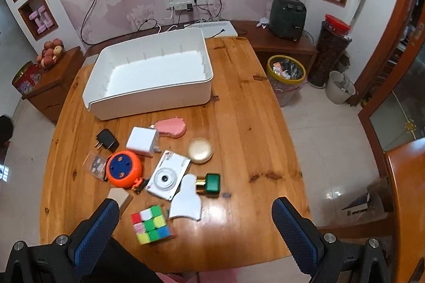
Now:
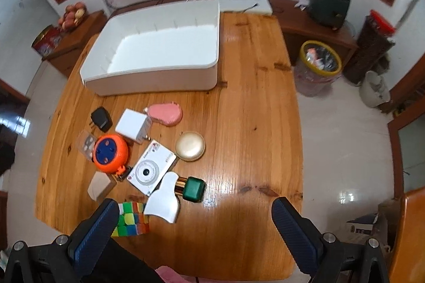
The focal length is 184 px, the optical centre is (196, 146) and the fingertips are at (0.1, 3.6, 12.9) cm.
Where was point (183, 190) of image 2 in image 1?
[204, 187]
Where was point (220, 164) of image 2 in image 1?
[228, 161]
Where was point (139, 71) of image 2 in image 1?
[145, 90]
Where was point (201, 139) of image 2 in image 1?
[208, 143]
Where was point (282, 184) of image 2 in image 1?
[283, 168]
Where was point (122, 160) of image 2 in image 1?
[138, 172]
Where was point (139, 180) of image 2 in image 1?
[158, 187]
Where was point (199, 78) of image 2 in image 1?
[199, 92]
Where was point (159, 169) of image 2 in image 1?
[177, 173]
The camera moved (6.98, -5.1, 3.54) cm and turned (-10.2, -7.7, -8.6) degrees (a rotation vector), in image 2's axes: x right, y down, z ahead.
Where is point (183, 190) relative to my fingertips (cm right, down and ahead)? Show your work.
Same point in image 1: (204, 187)
Lens distortion: small
Corrected for the turn = (204, 187) rotated by (10.2, 7.7, 8.6) degrees = (225, 157)
Shift in x = 225 - 183 = 42 px
Pixels from centre = 225 - 196 = 29 px
Depth = (focal length * move right - pixels from centre * move ahead) / shift = (184 * 6.98 - 29 * 3.54) / 42 = (1284.32 - 102.66) / 42 = 1181.66 / 42 = 28.1 cm
Right of the camera ~ -2.0 cm
Down from the camera ~ 6.9 cm
Offset = (right, down, depth) - fingertips = (-2.0, 6.9, 28.1) - (0.1, 3.6, 12.9) = (-2.1, 3.3, 15.2) cm
Would the fingertips close on that exact spot? no
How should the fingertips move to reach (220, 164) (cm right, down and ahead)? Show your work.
Same point in image 1: (228, 161)
Lens distortion: small
Corrected for the turn = (228, 161) rotated by (10.2, 7.7, 8.6) degrees = (254, 135)
Shift in x = 254 - 220 = 34 px
Pixels from centre = 254 - 196 = 58 px
Depth = (focal length * move right - pixels from centre * move ahead) / shift = (184 * 6.98 - 58 * 3.54) / 34 = (1284.32 - 205.32) / 34 = 1079 / 34 = 31.7 cm
Right of the camera ~ 4.3 cm
Down from the camera ~ 3.2 cm
Offset = (right, down, depth) - fingertips = (4.3, 3.2, 31.7) - (0.1, 3.6, 12.9) = (4.2, -0.4, 18.8) cm
Would the fingertips close on that exact spot? no
